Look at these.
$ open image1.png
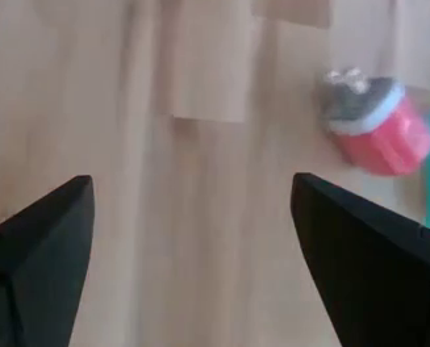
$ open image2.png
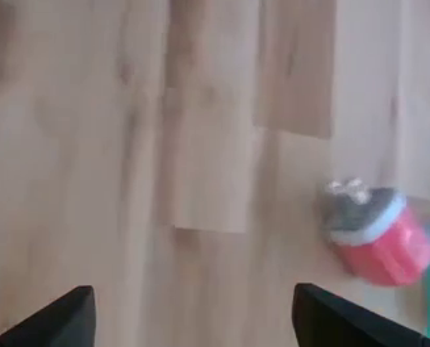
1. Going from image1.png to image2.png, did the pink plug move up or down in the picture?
down
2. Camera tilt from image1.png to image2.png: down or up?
up
